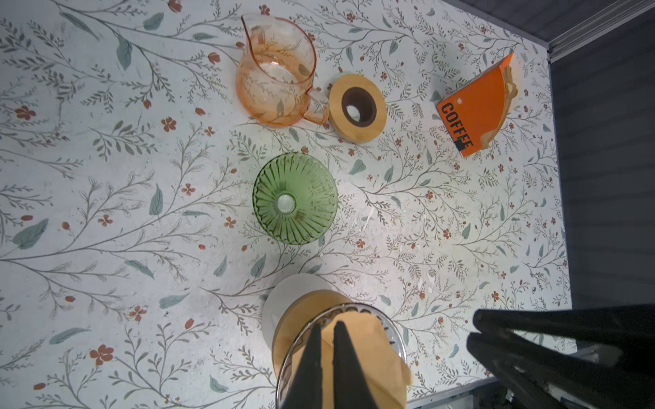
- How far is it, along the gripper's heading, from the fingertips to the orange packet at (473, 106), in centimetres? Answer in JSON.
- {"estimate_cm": 35.7}
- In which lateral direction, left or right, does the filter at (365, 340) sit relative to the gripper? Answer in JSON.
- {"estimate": "right"}
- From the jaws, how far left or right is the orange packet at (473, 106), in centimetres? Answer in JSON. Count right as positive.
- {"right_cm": 25.5}
